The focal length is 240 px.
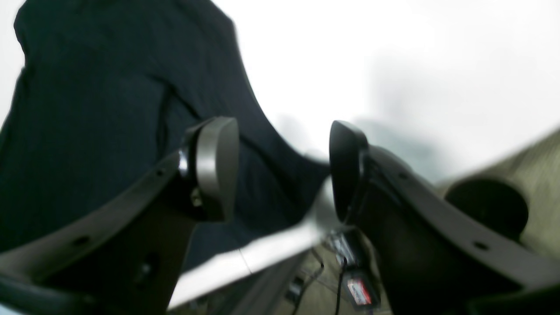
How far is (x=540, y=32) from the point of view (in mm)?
122

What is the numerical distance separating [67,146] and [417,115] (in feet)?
1.19

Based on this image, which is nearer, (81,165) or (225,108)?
(225,108)

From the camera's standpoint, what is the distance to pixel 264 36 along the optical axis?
175 millimetres

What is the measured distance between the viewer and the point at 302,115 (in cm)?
17.4

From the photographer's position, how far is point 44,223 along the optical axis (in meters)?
0.31

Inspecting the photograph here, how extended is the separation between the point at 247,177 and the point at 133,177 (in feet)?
0.45

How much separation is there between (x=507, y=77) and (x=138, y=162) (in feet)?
0.97

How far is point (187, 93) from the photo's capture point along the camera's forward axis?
207mm

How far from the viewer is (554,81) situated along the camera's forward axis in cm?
12.4

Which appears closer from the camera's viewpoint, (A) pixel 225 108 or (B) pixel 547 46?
(B) pixel 547 46

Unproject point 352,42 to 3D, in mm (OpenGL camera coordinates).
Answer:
(47, 74, -154)

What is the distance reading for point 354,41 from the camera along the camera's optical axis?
6.06 inches

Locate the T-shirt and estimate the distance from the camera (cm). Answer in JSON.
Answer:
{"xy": [87, 109], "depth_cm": 25.9}

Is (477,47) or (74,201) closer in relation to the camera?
(477,47)

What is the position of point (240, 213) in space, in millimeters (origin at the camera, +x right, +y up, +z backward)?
(-34, -47, -204)

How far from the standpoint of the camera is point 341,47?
6.19 inches

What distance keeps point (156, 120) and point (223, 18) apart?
0.11 metres
